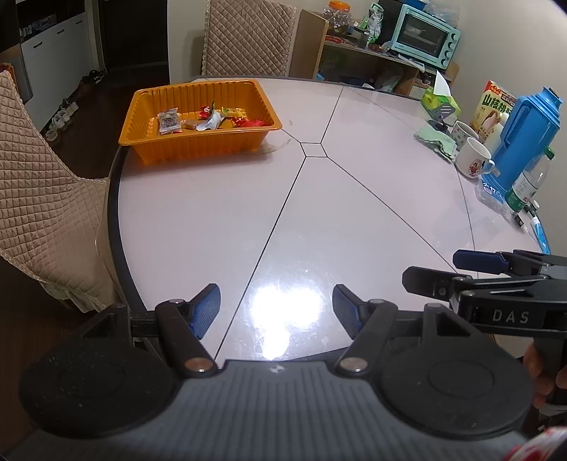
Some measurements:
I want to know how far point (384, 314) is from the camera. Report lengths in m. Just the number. 0.088
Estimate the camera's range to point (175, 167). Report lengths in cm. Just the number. 43.2
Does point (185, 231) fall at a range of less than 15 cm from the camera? No
